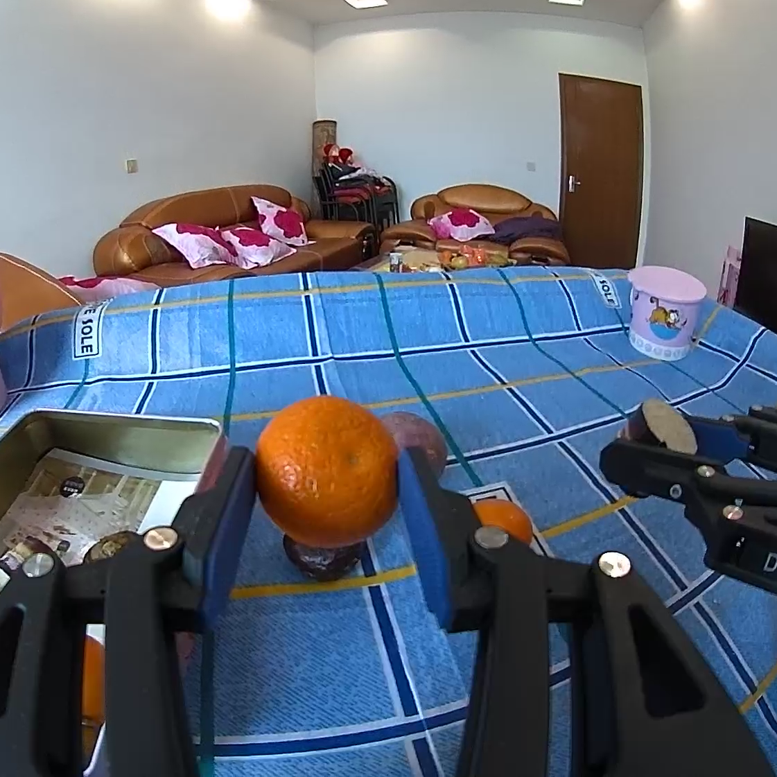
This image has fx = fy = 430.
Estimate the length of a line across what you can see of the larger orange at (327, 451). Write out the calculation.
Real size: about 4.4 cm
Edges: (327, 396), (327, 547)
Apparent size = 547 - 396 = 151 px
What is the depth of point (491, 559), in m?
0.070
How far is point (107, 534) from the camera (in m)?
0.202
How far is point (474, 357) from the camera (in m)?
0.397
